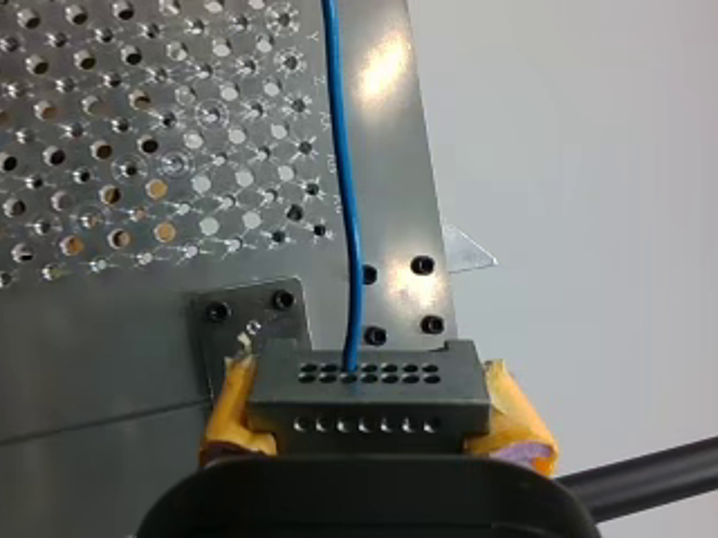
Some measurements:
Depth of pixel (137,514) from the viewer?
30 cm.
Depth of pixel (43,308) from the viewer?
30 cm.
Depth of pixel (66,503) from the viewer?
30 cm.
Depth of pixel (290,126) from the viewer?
32 cm.
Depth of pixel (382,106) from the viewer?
33 cm.
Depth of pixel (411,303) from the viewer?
33 cm.
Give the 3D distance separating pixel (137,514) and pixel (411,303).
I'd say 16 cm.
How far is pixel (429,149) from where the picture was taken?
Close to 36 cm.
